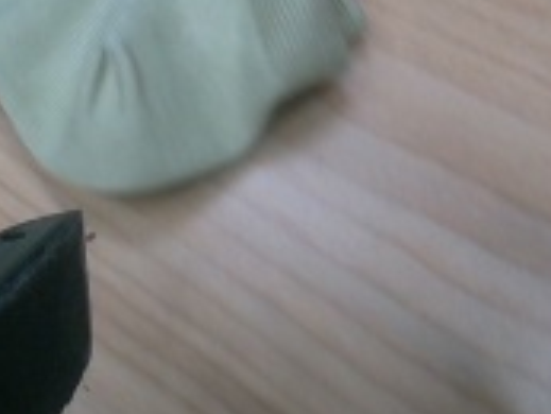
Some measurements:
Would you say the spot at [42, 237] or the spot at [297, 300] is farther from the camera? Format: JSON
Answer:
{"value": "spot at [297, 300]"}
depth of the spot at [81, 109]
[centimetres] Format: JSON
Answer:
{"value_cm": 14.0}
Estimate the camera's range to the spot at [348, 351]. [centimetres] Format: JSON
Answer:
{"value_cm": 12.7}
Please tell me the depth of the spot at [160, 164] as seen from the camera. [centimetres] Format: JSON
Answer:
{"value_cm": 14.1}
